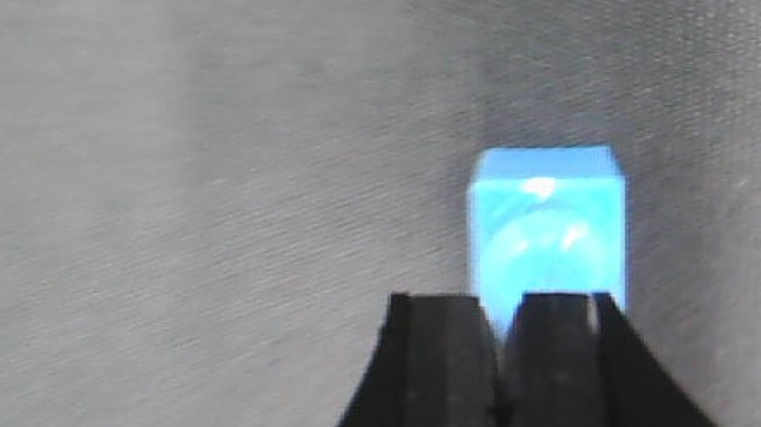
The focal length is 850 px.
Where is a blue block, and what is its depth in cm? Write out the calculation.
Position in the image: (546, 207)
Opposite edges: (471, 242), (624, 239)
Size in pixels = sqrt((624 - 471)^2 + (242 - 239)^2) = 153 px
Physical size: about 3.3 cm
Depth = focal length * physical size / size in pixels = 850 * 3.3 / 153 = 18.3 cm
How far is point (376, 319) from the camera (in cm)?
22.0
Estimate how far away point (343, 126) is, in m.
0.212
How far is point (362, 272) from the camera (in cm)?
21.8
